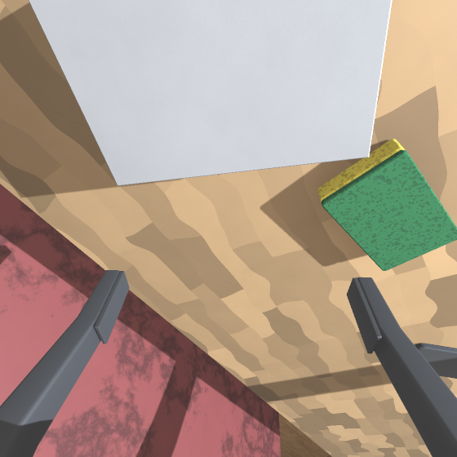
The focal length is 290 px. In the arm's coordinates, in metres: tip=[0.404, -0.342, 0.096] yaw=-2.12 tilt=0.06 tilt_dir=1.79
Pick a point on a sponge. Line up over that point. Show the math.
Sponge: at (388, 207)
Where the gripper would land: (246, 161)
Gap right in the picture: about 0.114 m
Gap up in the picture: about -0.023 m
Picture right, in the arm's axes = (cos(yaw), sin(yaw)) = (cos(-2.12), sin(-2.12)) = (-0.522, -0.853)
Picture up, in the arm's axes = (-sin(yaw), cos(yaw)) = (0.853, -0.522)
Move = gap right * picture right + gap up * picture up = 0.114 * (-0.522, -0.853) + (-0.023) * (0.853, -0.522) = (-0.079, -0.085) m
New position = tip + move = (0.404, -0.342) + (-0.079, -0.085) = (0.325, -0.427) m
Distance to move = sqrt((-0.079)^2 + (-0.085)^2) = 0.116 m
Lined up before moving (within 0.02 m)? 0.116 >= 0.02, so no
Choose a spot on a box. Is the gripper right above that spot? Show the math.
Box: at (220, 81)
Where the gripper would land: (246, 161)
Gap right in the picture: about -0.014 m
Gap up in the picture: about 0.076 m
Picture right, in the arm's axes = (cos(yaw), sin(yaw)) = (cos(-2.12), sin(-2.12)) = (-0.522, -0.853)
Picture up, in the arm's axes = (-sin(yaw), cos(yaw)) = (0.853, -0.522)
Move = gap right * picture right + gap up * picture up = -0.014 * (-0.522, -0.853) + 0.076 * (0.853, -0.522) = (0.072, -0.028) m
New position = tip + move = (0.404, -0.342) + (0.072, -0.028) = (0.476, -0.370) m
Distance to move = sqrt(0.072^2 + (-0.028)^2) = 0.077 m
Lined up (within 0.02 m)? 0.077 >= 0.02, so no
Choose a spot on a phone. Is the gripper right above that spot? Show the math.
Phone: at (440, 358)
Where the gripper would land: (246, 161)
Gap right in the picture: about 0.279 m
Gap up in the picture: about -0.283 m
Picture right, in the arm's axes = (cos(yaw), sin(yaw)) = (cos(-2.12), sin(-2.12)) = (-0.522, -0.853)
Picture up, in the arm's axes = (-sin(yaw), cos(yaw)) = (0.853, -0.522)
Move = gap right * picture right + gap up * picture up = 0.279 * (-0.522, -0.853) + (-0.283) * (0.853, -0.522) = (-0.387, -0.090) m
New position = tip + move = (0.404, -0.342) + (-0.387, -0.090) = (0.017, -0.432) m
Distance to move = sqrt((-0.387)^2 + (-0.090)^2) = 0.397 m
Lined up (within 0.02 m)? 0.397 >= 0.02, so no
